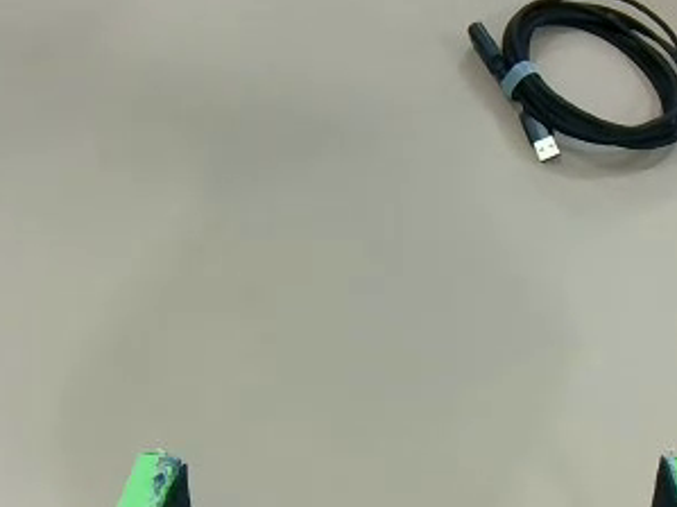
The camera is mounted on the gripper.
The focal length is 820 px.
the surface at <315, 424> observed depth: 36.5cm.
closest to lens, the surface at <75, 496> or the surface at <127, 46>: The surface at <75, 496>.
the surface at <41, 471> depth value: 33.9cm.
